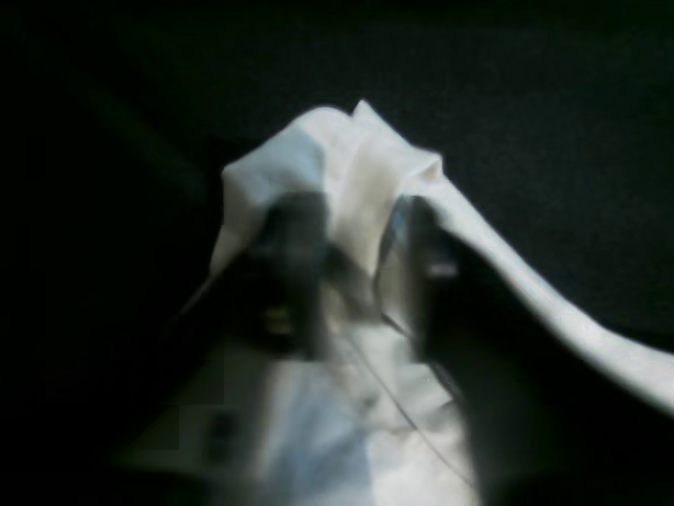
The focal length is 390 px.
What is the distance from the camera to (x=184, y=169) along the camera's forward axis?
0.494 ft

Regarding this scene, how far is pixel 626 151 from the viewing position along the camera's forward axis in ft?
0.437

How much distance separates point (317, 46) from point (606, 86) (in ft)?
0.342

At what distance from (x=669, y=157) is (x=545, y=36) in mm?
63

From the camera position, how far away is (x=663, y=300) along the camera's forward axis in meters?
0.139

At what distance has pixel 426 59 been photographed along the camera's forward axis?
135mm

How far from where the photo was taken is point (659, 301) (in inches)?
5.49

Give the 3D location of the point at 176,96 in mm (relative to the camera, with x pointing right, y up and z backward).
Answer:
(-59, 58, -147)

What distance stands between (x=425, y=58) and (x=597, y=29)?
0.060 meters

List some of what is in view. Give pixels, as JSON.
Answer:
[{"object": "T-shirt", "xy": [359, 161]}]

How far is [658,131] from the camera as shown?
13.1 centimetres

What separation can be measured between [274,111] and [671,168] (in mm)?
147

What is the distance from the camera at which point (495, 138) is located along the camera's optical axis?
0.137 metres

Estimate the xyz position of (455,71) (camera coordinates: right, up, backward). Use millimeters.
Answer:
(42, 65, -135)

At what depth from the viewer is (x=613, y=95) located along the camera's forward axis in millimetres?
131
